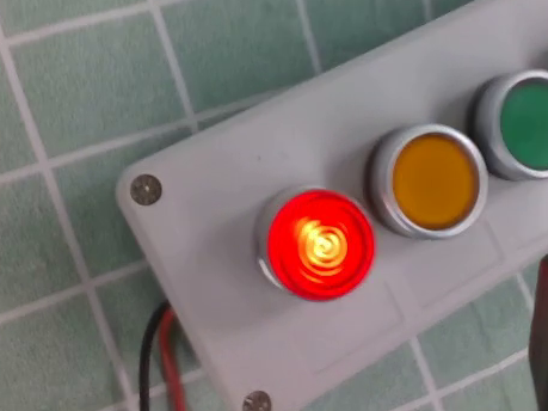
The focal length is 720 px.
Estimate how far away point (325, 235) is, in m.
0.16
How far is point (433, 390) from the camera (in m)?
0.25
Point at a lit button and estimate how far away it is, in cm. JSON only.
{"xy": [316, 245], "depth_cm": 15.6}
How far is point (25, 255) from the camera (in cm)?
21.5
